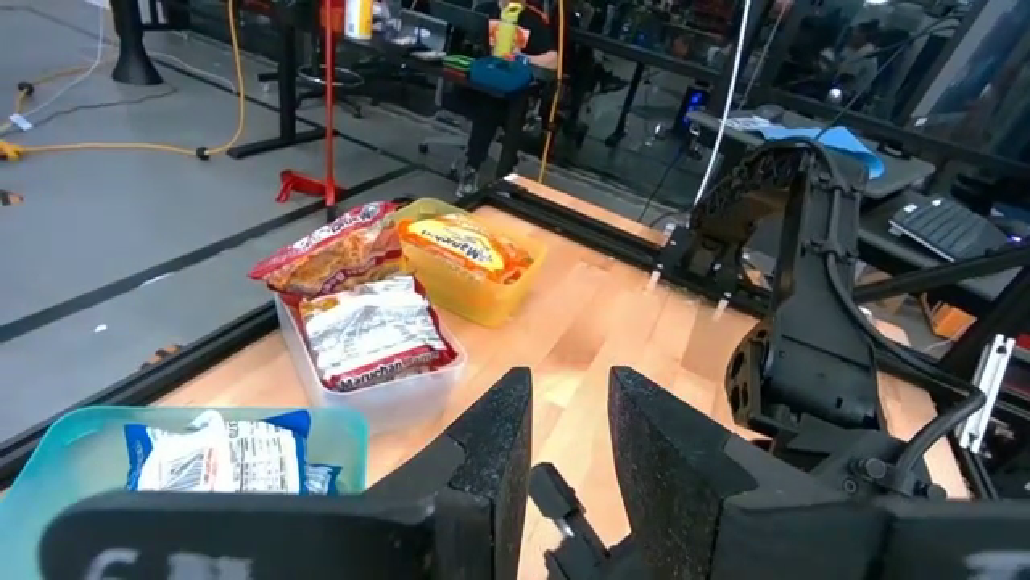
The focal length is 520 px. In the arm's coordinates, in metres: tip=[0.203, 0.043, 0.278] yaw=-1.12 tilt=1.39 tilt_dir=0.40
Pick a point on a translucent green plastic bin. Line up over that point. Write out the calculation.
Translucent green plastic bin: at (76, 468)
Where the gripper would land: below the picture
Offset right in the picture: about -0.235 m
Offset up in the picture: about 0.143 m
Picture right, in the arm's axes = (cos(yaw), sin(yaw)) = (cos(-1.12), sin(-1.12)) = (0.436, -0.900)
Picture up, in the arm's axes = (-sin(yaw), cos(yaw)) = (0.900, 0.436)
Move = offset right * picture right + offset up * picture up = -0.235 * (0.436, -0.900) + 0.143 * (0.900, 0.436) = (0.026, 0.274) m
Goal = tip + move = (0.203, 0.043) + (0.026, 0.274) = (0.229, 0.317) m
Distance to move = sqrt(0.026^2 + 0.274^2) = 0.275 m
Lined up already (within 0.02 m)? 0.275 >= 0.02, so no
